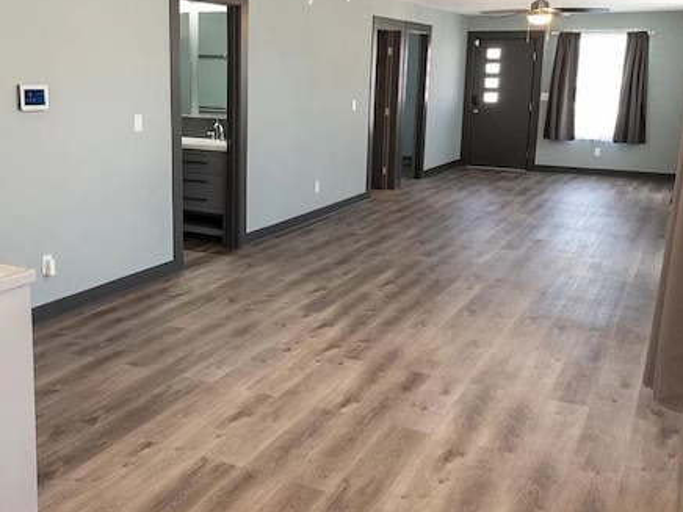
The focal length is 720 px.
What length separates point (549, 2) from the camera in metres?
8.10

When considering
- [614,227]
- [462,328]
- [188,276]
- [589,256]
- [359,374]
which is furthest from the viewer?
[614,227]

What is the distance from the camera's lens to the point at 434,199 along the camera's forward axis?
8817mm

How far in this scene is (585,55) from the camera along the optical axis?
10830 mm

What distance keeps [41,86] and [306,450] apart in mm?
2511

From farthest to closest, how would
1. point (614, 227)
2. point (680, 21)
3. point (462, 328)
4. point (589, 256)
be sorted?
point (680, 21), point (614, 227), point (589, 256), point (462, 328)

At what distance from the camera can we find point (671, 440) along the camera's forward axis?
3.23 metres

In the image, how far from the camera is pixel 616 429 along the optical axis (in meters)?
3.31

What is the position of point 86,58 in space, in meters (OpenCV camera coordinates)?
(-1.54, -1.20, 4.22)

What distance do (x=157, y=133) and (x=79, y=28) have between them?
0.98 metres

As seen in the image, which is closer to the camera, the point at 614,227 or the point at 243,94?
the point at 243,94

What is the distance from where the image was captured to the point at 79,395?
3.33 metres

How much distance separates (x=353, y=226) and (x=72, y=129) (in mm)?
3514

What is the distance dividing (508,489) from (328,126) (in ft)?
16.8

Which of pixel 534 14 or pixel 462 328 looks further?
pixel 534 14

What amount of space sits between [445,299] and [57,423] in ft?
9.11

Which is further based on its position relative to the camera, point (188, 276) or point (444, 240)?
point (444, 240)

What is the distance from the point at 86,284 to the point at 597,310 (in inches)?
131

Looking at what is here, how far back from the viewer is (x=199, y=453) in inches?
115

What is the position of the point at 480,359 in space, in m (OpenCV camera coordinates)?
(0.74, 0.56, 4.02)

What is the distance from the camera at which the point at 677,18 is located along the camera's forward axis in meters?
10.2

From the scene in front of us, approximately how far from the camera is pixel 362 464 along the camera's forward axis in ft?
9.56

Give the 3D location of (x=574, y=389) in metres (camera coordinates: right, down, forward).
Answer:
(1.14, 0.65, 3.70)
